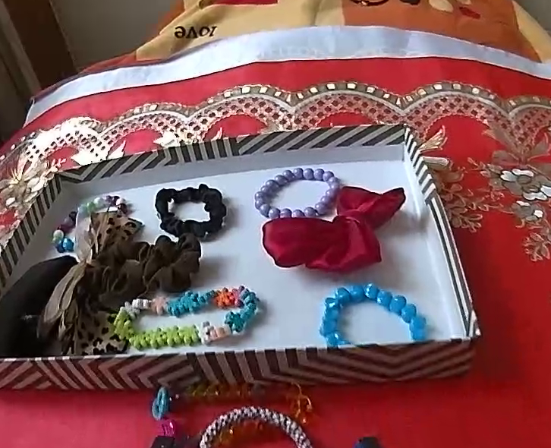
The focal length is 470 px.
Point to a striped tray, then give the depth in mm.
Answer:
(218, 367), 232 mm

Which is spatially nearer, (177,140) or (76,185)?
(76,185)

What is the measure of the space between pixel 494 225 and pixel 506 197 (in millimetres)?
41

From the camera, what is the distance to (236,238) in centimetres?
35.0

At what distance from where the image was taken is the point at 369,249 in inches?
11.02

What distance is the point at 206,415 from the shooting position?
23.7cm

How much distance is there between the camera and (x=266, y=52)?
1.650 ft

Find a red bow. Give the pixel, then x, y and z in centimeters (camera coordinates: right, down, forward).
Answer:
(331, 236), at (3.6, 0.8, 30.3)

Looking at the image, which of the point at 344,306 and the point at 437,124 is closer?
the point at 344,306

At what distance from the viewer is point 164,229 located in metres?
0.371

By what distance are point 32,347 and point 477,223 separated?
32.6 centimetres

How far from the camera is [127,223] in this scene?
374 millimetres

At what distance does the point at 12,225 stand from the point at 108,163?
13.4 centimetres

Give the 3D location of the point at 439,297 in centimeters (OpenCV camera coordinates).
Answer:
(10.3, 4.2, 27.8)

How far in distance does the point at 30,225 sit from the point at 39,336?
0.461ft

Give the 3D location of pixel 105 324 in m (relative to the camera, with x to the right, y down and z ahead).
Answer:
(-0.114, 0.064, 0.293)

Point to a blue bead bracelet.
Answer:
[373,314]

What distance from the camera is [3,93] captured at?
74.6cm

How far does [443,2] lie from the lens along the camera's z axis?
1.719ft

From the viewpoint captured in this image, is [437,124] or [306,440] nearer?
[306,440]
